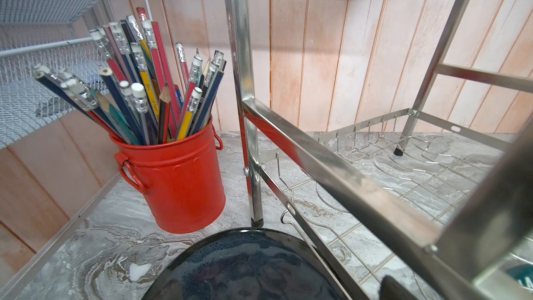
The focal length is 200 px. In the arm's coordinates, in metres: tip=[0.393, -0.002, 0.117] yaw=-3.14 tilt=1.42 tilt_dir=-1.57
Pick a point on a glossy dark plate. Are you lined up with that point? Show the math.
Glossy dark plate: at (247, 284)
Spot straight below the gripper: below the picture
Offset right in the picture ≈ -0.029 m
Offset up in the picture ≈ 0.053 m
Picture right, in the arm's axes = (cos(yaw), sin(yaw)) = (cos(-3.14), sin(-3.14)) = (-1.000, -0.002)
Picture up, in the arm's axes = (-sin(yaw), cos(yaw)) = (0.002, -1.000)
Move = offset right × picture right + offset up × picture up = -0.029 × (-1.000, -0.002) + 0.053 × (0.002, -1.000) = (0.029, -0.053) m
Target = tip + move = (0.393, -0.002) + (0.029, -0.053) = (0.422, -0.055) m
Distance to move = √(0.029² + (-0.053)²) = 0.060 m
Lined up (within 0.02 m)? 0.060 ≥ 0.02, so no
